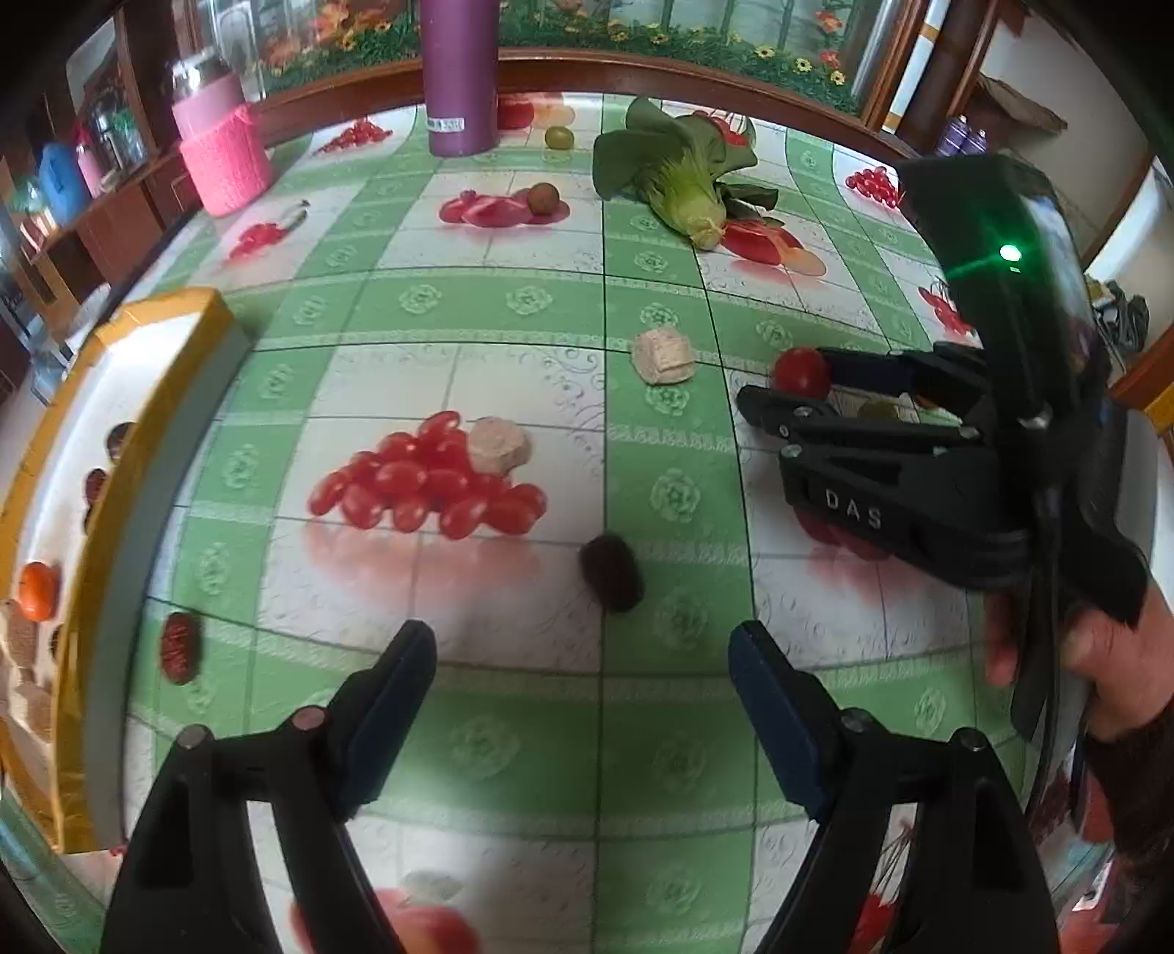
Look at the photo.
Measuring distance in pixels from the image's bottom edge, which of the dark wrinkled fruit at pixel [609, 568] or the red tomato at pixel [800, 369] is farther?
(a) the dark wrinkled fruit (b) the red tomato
b
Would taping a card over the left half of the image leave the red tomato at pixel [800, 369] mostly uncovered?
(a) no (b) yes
b
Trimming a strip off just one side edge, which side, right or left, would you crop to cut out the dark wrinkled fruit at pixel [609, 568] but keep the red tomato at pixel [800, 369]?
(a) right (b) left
b
